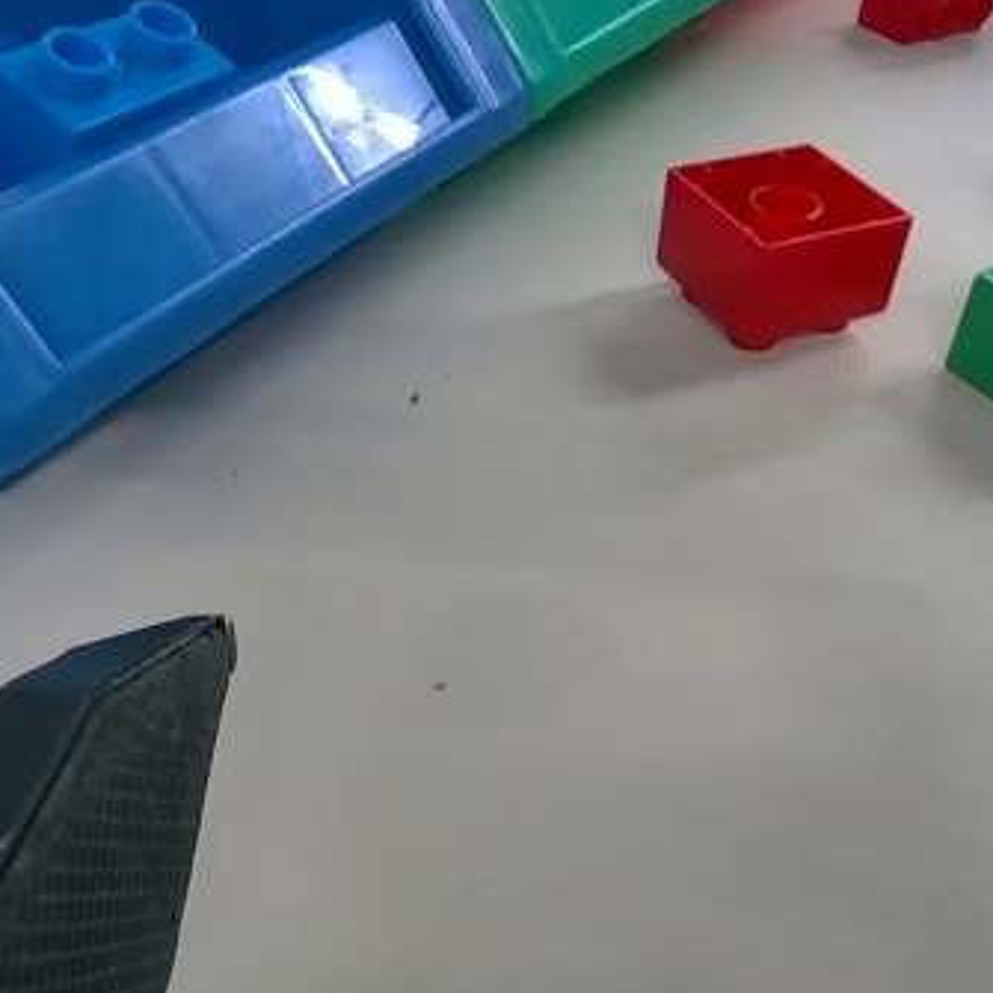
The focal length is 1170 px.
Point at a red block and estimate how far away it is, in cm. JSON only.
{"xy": [778, 244], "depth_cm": 19.5}
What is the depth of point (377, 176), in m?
0.186
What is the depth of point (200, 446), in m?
0.186
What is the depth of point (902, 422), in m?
0.201
